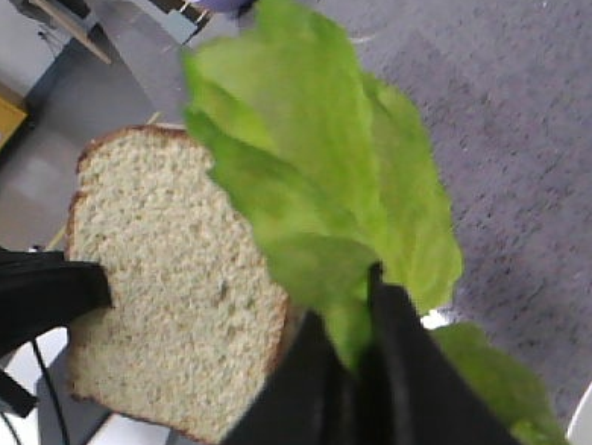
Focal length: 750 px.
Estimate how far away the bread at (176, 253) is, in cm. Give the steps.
True span ≈ 13.0 cm
Opposite edges: (175, 129), (179, 430)
Span in pixels = sqrt((179 - 175)^2 + (430 - 129)^2) = 301 px
Depth = focal length * true span / span in pixels = 750 * 13.0 / 301 = 32.4 cm
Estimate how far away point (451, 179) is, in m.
0.48
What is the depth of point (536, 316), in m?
0.37
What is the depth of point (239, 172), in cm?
10.4
